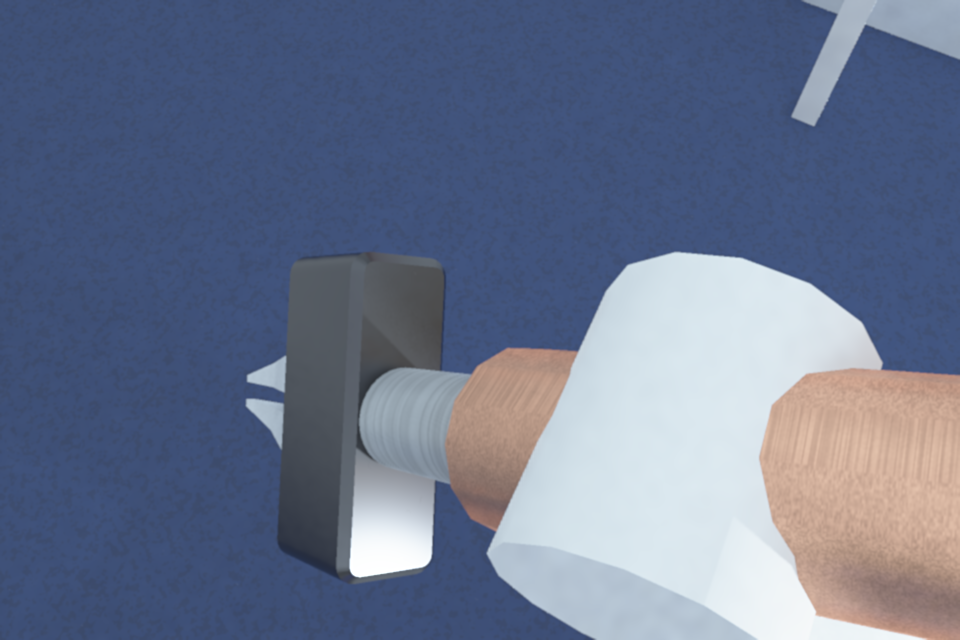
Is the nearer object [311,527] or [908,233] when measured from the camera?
[311,527]

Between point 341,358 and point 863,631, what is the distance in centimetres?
62.3

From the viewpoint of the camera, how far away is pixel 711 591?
0.192 metres

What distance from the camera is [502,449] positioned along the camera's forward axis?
26.0 centimetres

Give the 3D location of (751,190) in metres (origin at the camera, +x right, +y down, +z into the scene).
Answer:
(0.568, -0.271, 1.869)

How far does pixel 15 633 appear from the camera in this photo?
143.3 centimetres

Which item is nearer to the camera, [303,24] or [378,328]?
[378,328]

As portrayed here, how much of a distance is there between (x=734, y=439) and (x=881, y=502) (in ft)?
0.110

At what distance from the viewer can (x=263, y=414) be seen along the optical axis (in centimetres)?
44.1

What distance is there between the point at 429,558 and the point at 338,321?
0.344 feet

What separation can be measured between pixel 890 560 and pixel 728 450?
0.132 feet

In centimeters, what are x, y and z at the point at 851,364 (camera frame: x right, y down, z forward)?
(9.5, 1.1, 22.8)

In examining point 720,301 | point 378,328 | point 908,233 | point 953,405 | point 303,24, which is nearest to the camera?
point 953,405

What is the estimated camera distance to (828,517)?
0.647ft

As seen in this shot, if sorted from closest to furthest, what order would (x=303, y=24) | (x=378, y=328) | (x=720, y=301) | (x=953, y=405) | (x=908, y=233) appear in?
1. (x=953, y=405)
2. (x=720, y=301)
3. (x=378, y=328)
4. (x=908, y=233)
5. (x=303, y=24)

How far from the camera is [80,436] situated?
5.236ft

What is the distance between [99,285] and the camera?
1.747 metres

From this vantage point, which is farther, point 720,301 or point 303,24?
point 303,24

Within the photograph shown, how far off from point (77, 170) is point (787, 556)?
195.0 cm

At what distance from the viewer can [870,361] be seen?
0.777ft

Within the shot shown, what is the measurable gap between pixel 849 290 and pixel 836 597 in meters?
1.683

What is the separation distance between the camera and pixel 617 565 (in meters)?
0.194

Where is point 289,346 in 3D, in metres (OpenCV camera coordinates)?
(-0.082, 0.011, 0.383)
